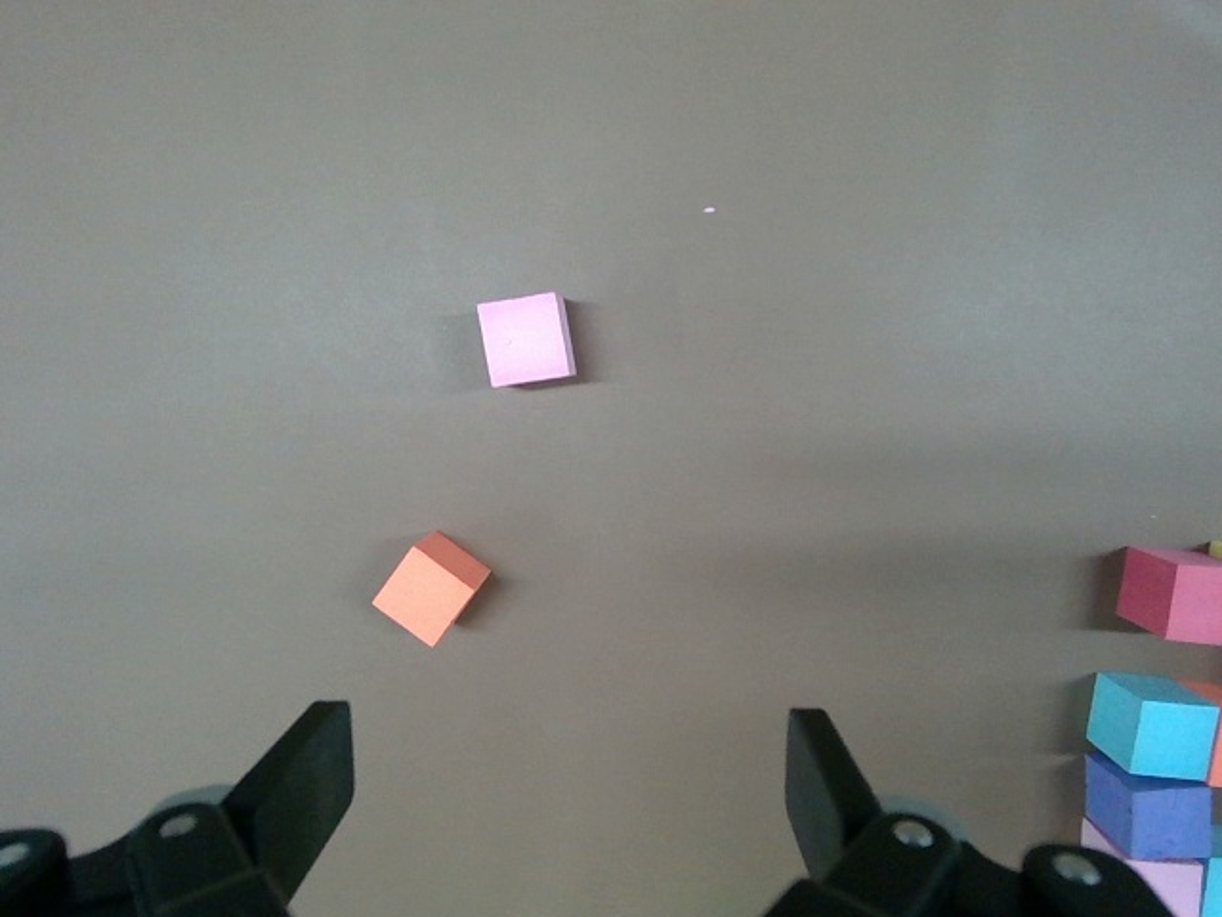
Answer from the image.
> If the orange block at pixel (x=430, y=587) stays put and the cube at pixel (x=1169, y=587) is nudged sideways toward it, is the cube at pixel (x=1169, y=587) nudged right or left?
Left
> After a 90-degree counterclockwise rotation of the image, is the orange block at pixel (x=430, y=587) positioned below or above the light blue block at pixel (x=1148, y=725)?
Below
> If this photo were mirrored side-to-side, on which side of centre would the light blue block at pixel (x=1148, y=725) be: left or right?
Left
> A vertical line sweeps across the photo from left to right. Which does it reach last, the cube at pixel (x=1169, y=587) or the pink block at pixel (x=527, y=348)?
The cube
